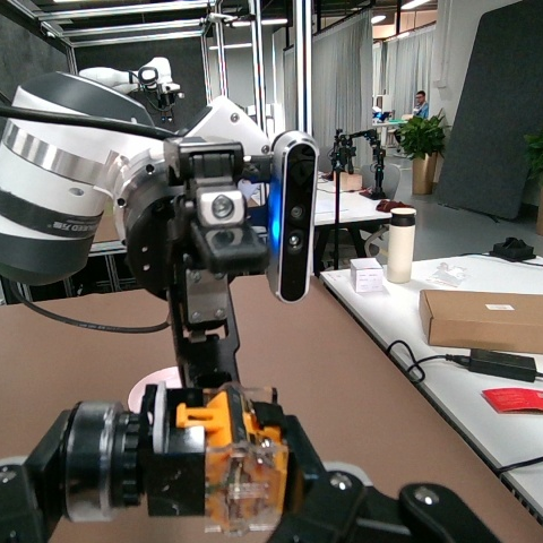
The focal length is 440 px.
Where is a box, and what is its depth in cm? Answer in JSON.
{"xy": [367, 274], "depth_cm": 125.0}
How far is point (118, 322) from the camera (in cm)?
117.5
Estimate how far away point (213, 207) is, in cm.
21.0
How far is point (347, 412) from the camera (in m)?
0.769
